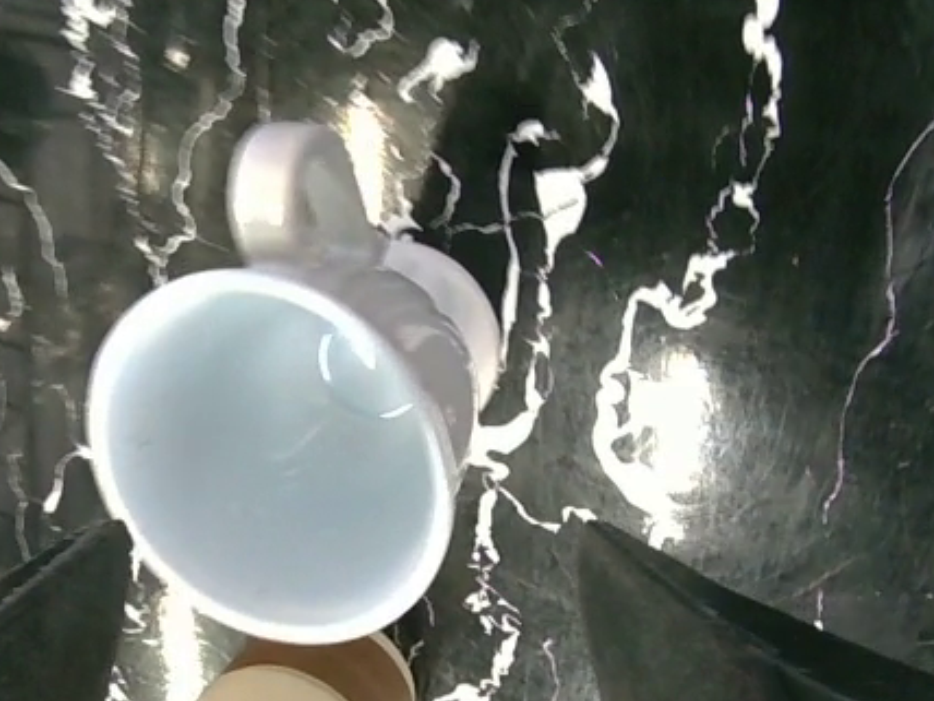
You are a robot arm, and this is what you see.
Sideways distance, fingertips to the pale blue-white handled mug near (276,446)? Left: 21 mm
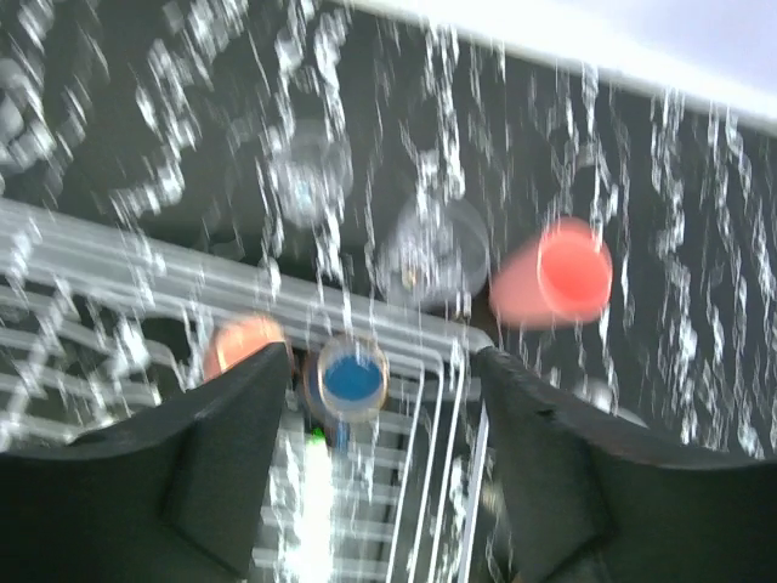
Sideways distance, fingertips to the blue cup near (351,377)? Left: 26 mm
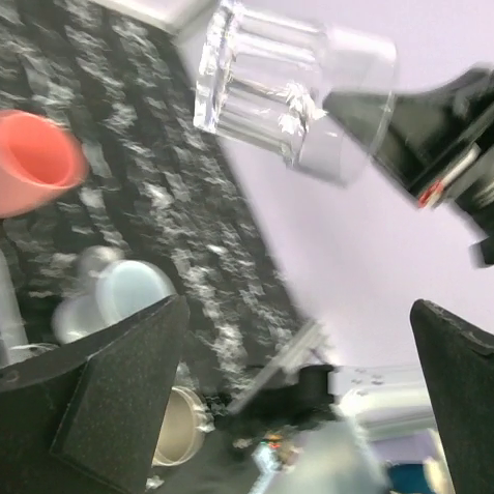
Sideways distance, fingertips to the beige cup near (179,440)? Left: 137 mm
